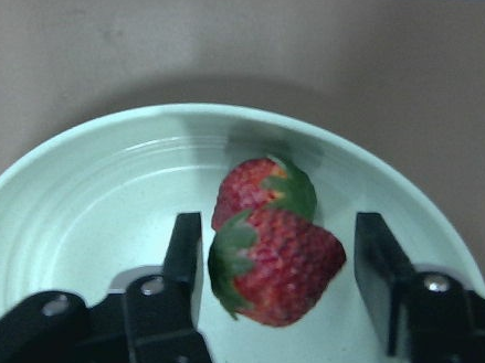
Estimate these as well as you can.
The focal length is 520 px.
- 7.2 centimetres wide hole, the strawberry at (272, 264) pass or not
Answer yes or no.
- Yes.
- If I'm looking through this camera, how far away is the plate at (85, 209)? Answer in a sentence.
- From the lens, the plate at (85, 209) is about 18.8 centimetres away.
